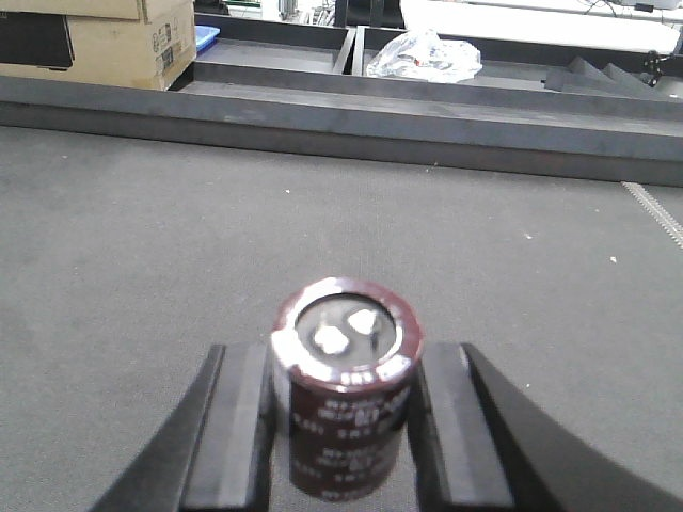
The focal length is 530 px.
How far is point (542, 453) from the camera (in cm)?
7.6
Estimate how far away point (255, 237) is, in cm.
60.9
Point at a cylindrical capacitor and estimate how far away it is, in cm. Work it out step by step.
Pixel: (347, 336)
Endpoints: (274, 373), (406, 405)
Apparent size = sqrt((406 - 274)^2 + (405 - 373)^2) = 136 px
True size: about 2.6 cm
Distance from the camera = focal length * true size / apparent size = 530 * 2.6 / 136 = 10.1 cm
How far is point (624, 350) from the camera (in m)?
0.509
